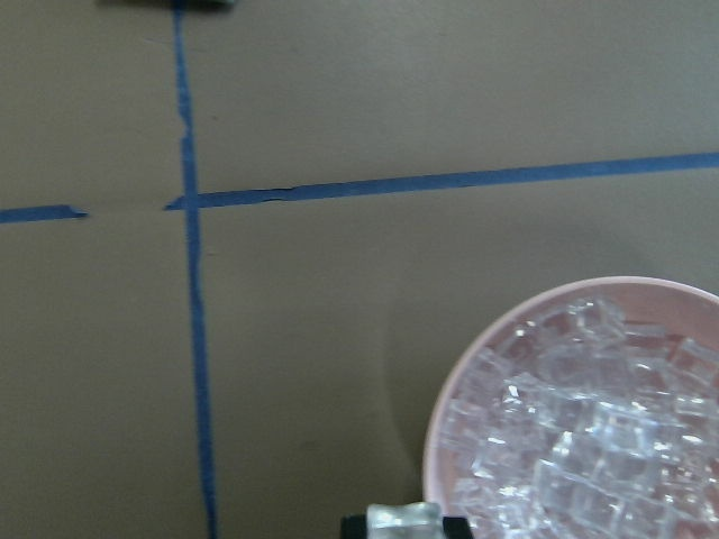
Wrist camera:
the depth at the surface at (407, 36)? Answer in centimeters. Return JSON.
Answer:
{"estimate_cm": 37.0}
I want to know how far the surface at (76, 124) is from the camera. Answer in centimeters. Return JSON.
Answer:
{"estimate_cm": 37.4}
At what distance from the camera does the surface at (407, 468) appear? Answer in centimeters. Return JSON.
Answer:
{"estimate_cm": 35.4}
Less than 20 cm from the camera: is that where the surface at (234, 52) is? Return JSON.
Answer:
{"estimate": false}
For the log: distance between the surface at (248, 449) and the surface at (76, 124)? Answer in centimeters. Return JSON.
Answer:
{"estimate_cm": 26.3}
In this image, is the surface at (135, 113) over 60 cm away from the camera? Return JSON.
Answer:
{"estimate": false}
